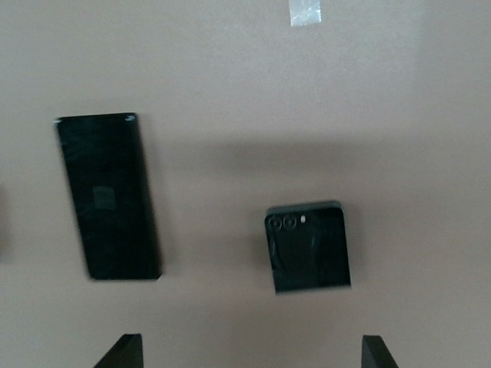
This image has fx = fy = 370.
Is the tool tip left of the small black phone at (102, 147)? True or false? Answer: false
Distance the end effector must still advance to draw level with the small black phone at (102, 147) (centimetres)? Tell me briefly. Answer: 16.8 centimeters from the fingertips.
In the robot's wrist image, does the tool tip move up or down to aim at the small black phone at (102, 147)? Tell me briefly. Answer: Camera frame says up.
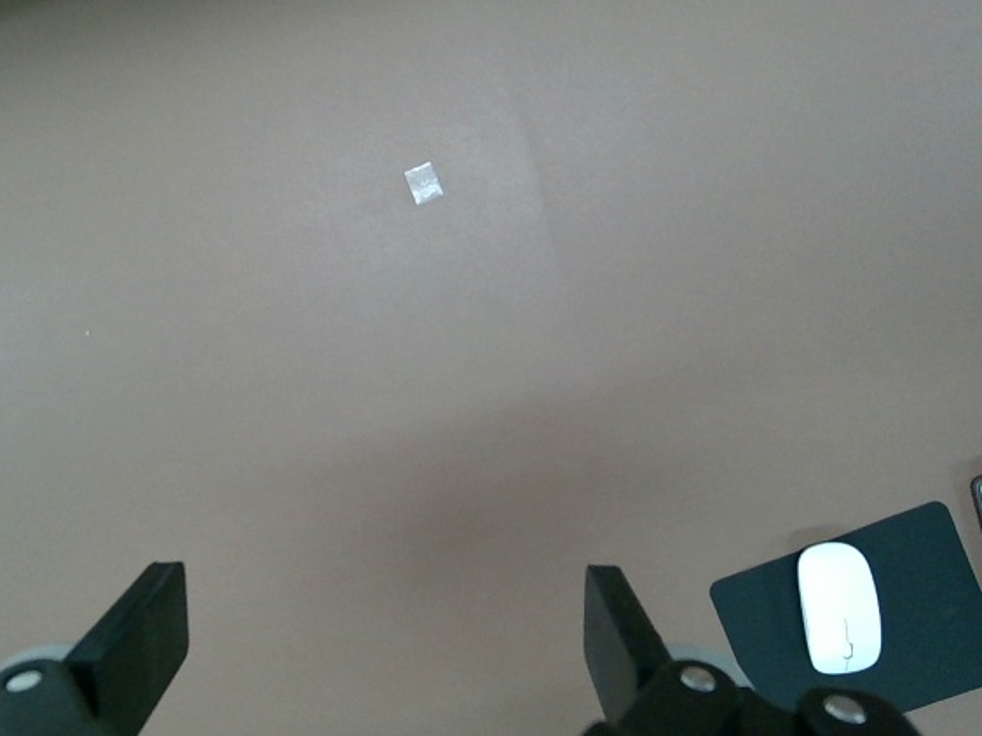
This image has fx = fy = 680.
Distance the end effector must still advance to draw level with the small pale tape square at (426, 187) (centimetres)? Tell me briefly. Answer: 42.0 centimeters from the fingertips.
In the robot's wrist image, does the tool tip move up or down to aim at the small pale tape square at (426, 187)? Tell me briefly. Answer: Camera frame says up.
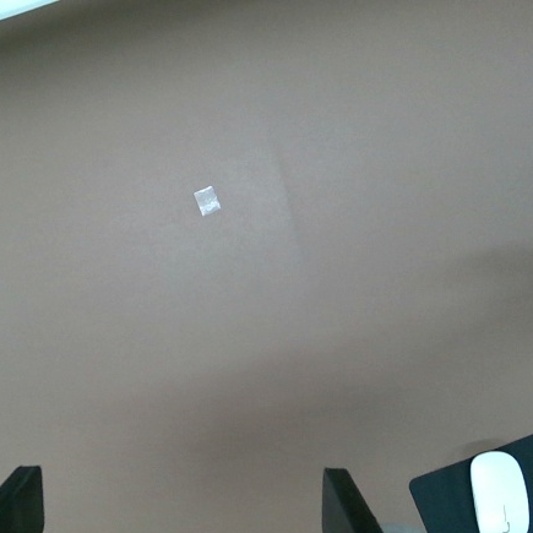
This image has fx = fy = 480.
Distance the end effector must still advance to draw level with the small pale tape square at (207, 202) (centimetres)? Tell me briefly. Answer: 42.3 centimeters from the fingertips.
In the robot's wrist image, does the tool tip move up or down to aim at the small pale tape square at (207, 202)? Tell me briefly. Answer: Camera frame says up.
